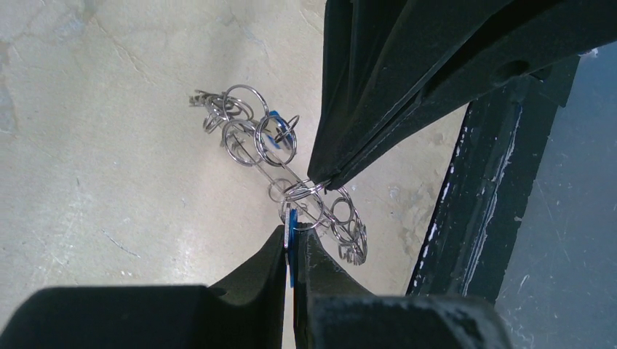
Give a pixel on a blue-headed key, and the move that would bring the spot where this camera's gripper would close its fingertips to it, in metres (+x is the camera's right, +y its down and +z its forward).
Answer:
(292, 222), offset (0.000, -0.006, -0.020)

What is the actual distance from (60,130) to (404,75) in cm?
25.8

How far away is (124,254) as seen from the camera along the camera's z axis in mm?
248

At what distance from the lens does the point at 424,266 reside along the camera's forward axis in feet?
1.082

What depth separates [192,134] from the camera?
0.847 feet

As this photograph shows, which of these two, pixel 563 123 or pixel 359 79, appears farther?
pixel 563 123

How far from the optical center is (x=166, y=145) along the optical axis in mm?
253

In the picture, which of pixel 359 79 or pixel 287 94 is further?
pixel 287 94

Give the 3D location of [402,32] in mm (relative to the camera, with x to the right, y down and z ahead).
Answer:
(22, -36, 77)

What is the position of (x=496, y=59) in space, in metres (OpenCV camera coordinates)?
(0.048, -0.030, 0.080)

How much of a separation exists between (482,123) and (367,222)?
171mm

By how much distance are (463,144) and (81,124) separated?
35.4cm

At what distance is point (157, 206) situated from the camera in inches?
9.97

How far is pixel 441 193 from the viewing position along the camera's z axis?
1.093ft

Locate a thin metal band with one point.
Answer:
[256,148]

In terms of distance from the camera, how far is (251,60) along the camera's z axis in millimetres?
269

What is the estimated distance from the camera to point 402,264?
1.066ft

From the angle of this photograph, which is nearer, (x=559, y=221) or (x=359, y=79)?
(x=359, y=79)

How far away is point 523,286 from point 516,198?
0.106 meters
